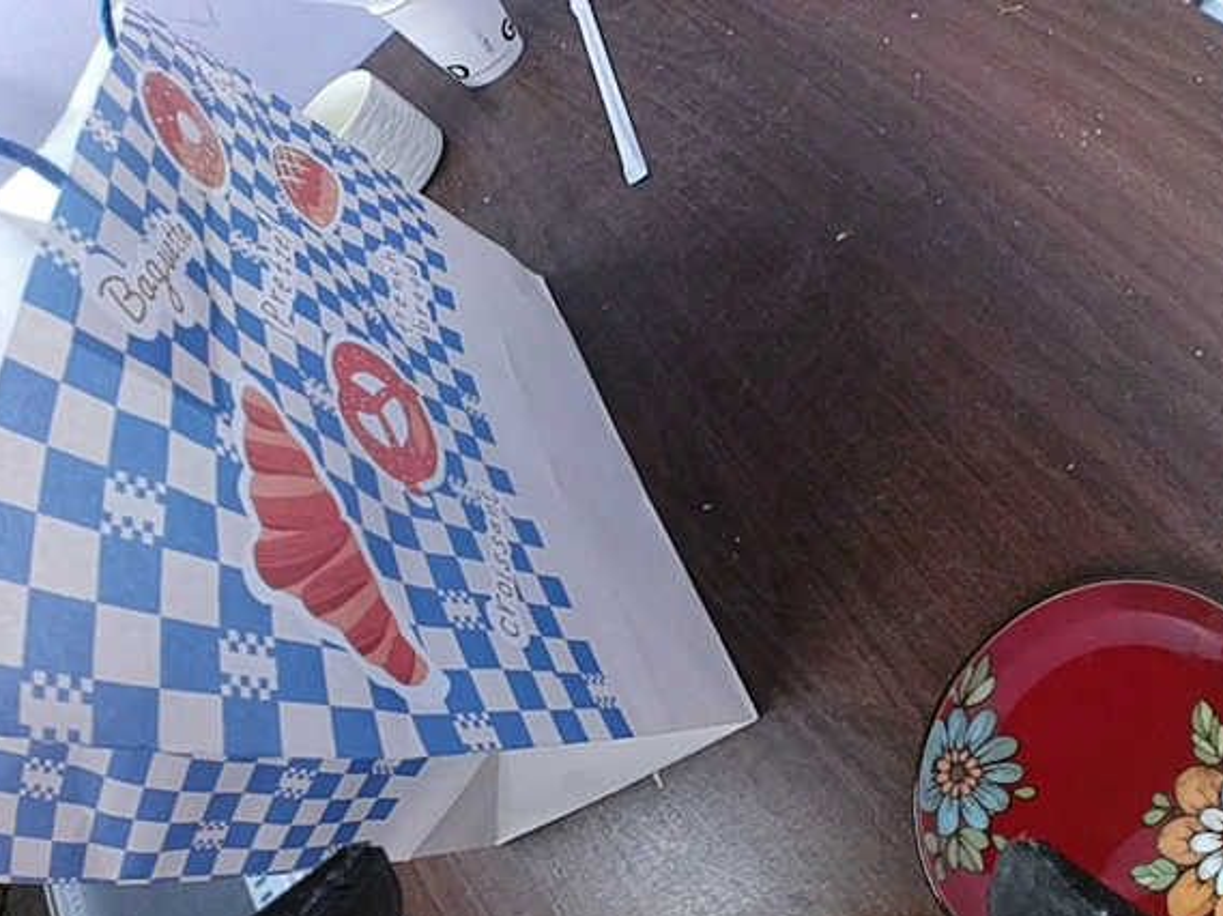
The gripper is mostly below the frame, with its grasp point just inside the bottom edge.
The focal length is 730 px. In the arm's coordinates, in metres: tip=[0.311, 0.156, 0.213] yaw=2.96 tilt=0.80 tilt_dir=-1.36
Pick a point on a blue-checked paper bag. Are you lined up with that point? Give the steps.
Blue-checked paper bag: pixel (334, 579)
Going straight down, the gripper lands at: (876, 789)
Gap right in the image ≈ -0.080 m
Gap up in the image ≈ 0.054 m
Image right, in the arm's axes = (cos(yaw), sin(yaw)) = (cos(2.96), sin(2.96)) = (-0.984, 0.181)
Image up, in the arm's axes = (-sin(yaw), cos(yaw)) = (-0.181, -0.984)
Move = gap right · image right + gap up · image up = -0.080 · (-0.984, 0.181) + 0.054 · (-0.181, -0.984) = (0.069, -0.068) m
Target = tip + move = (0.311, 0.156) + (0.069, -0.068) = (0.380, 0.088) m
Length of the move = √(0.069² + (-0.068)²) = 0.097 m
Lined up (within 0.02 m)? 0.097 ≥ 0.02, so no
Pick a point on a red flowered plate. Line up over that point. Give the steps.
Red flowered plate: pixel (1123, 730)
Going straight down, the gripper lands at: (876, 789)
Gap right in the image ≈ 0.100 m
Gap up in the image ≈ 0.014 m
Image right, in the arm's axes = (cos(yaw), sin(yaw)) = (cos(2.96), sin(2.96)) = (-0.984, 0.181)
Image up, in the arm's axes = (-sin(yaw), cos(yaw)) = (-0.181, -0.984)
Move = gap right · image right + gap up · image up = 0.100 · (-0.984, 0.181) + 0.014 · (-0.181, -0.984) = (-0.101, 0.004) m
Target = tip + move = (0.311, 0.156) + (-0.101, 0.004) = (0.210, 0.160) m
Length of the move = √((-0.101)² + 0.004²) = 0.101 m
Lined up before the move (within 0.02 m)? 0.101 ≥ 0.02, so no
